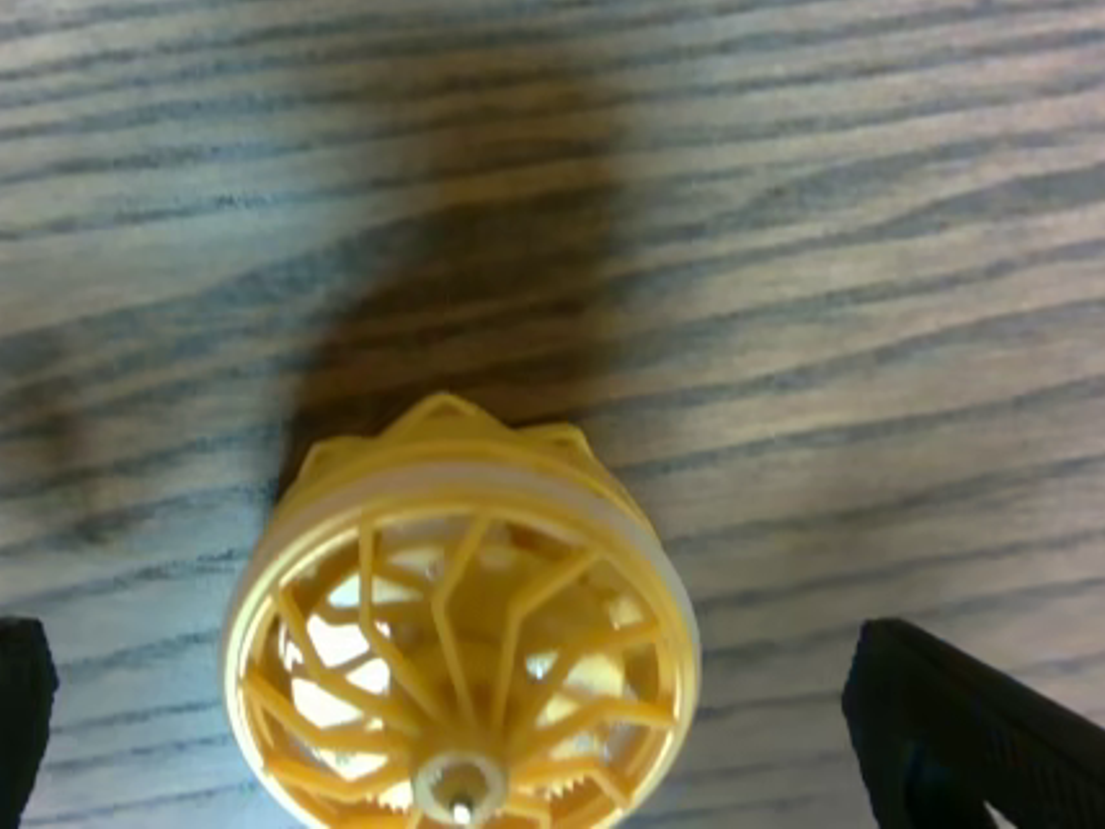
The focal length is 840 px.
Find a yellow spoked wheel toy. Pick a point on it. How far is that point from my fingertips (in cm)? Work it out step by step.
Where the fingertips would meet: at (434, 668), depth ≈ 9.5 cm
Yellow spoked wheel toy: at (458, 649), depth ≈ 8.1 cm
Forward = object depth − fingertip depth = 8.1 − 9.5 = -1.4 cm
Right of the fingertips ≈ 0.2 cm
Down from the fingertips ≈ -0.7 cm
Total distance = √(forward² + right² + down²) = √((-1.4)² + 0.2² + (-0.7)²) = 1.6 cm
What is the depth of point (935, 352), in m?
0.102
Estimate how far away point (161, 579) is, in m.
0.111
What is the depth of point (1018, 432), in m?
0.106
